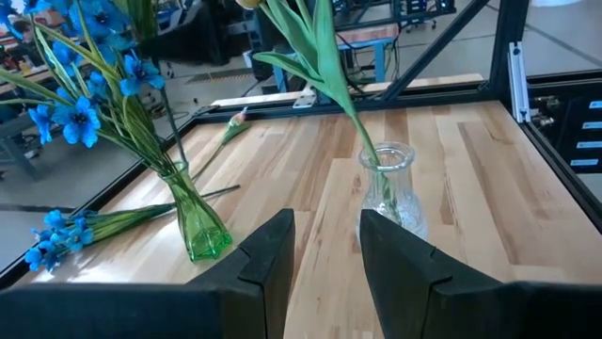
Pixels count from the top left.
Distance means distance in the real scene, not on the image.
Straight-line distance, the spot at (532, 132) to the spot at (183, 56): 552 mm.
The estimated depth of the spot at (373, 103) from the camera is 706 mm.
A string stretched from the spot at (259, 199) to the spot at (548, 131) would measure 626 mm.
The range from the camera to the spot at (532, 132) is 512 mm.
The spot at (154, 43) appears at a camera distance of 286 mm.
The camera is separated from the spot at (565, 231) by 335 mm.
Looking at the spot at (548, 131) and the spot at (259, 199), what sits nearer the lens is the spot at (259, 199).
